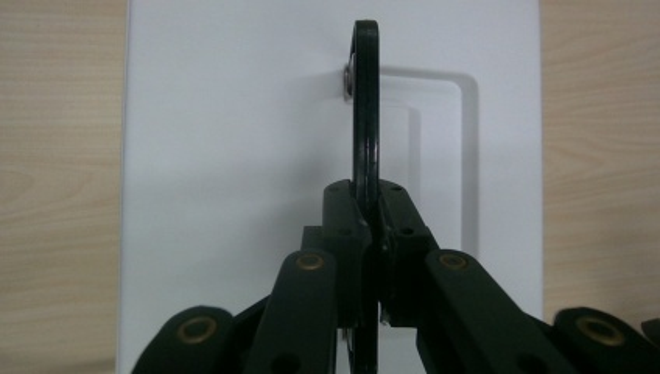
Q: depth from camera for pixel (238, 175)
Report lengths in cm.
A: 17.8
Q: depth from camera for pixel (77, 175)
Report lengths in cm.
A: 27.5
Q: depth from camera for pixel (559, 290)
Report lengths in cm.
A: 36.6
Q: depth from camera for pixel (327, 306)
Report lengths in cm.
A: 6.2
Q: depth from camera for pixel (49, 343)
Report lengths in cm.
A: 28.3
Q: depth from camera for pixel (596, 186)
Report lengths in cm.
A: 36.2
